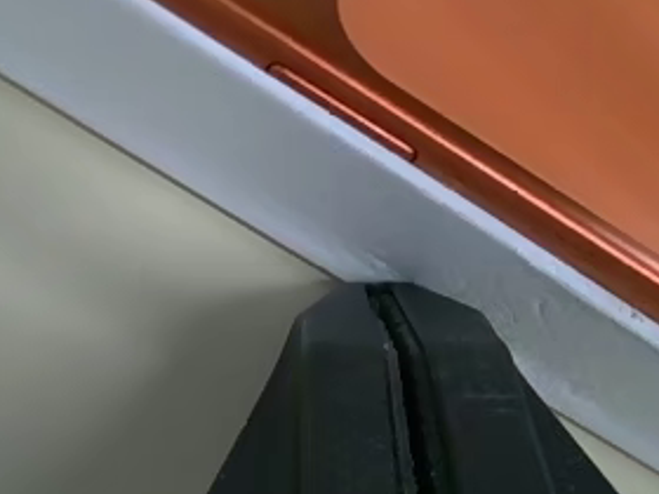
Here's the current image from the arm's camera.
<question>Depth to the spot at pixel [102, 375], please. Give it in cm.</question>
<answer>8.6 cm.</answer>
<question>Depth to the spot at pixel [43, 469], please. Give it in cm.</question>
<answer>8.1 cm.</answer>
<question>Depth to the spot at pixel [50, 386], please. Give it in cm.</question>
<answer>8.4 cm.</answer>
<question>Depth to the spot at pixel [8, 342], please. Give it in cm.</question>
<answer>8.4 cm.</answer>
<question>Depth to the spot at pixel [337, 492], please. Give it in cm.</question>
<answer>6.1 cm.</answer>
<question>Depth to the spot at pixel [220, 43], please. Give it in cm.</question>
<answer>8.8 cm.</answer>
